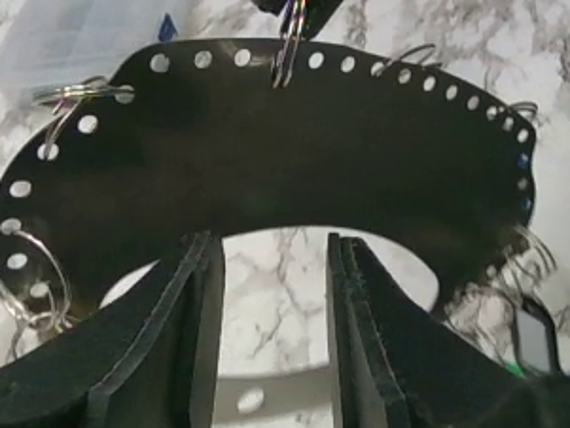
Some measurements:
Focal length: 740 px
In camera coordinates, the point at (432,19) has a depth of fifty-five centimetres.
Comparing how far the point at (93,52) and the point at (392,298) are from the camera, the farther is the point at (93,52).
The z-distance from the camera to the point at (231,362) is forty-one centimetres.
From the point at (392,298) to the point at (432,19) it is forty-eight centimetres.
The nearer to the camera, of the point at (35,391) and the point at (296,53), is the point at (35,391).
The photo places the point at (69,4) at a depth of sixty-one centimetres.
Taking depth into account, the point at (35,391) and the point at (296,53) are eleven centimetres apart.
